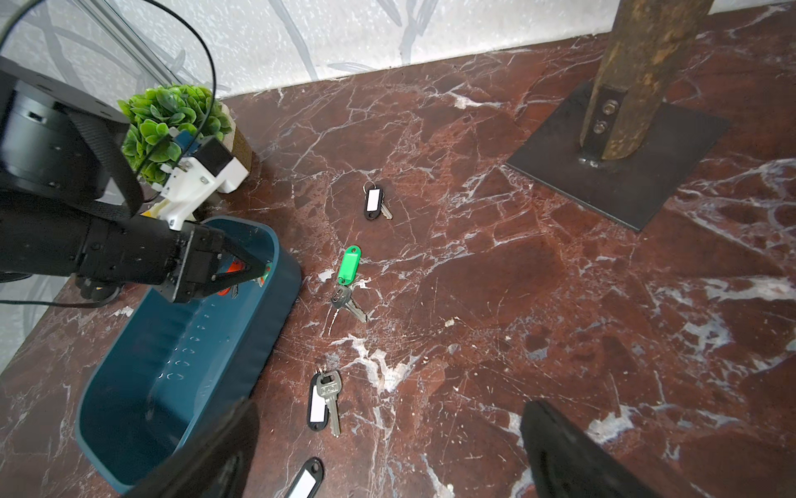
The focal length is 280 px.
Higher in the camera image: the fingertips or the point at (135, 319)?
The point at (135, 319)

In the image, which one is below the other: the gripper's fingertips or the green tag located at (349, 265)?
The gripper's fingertips

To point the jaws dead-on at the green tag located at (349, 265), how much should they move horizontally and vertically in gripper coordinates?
4.9 cm to the left and 7.5 cm down

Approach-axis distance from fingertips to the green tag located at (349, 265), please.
About 22.8 cm

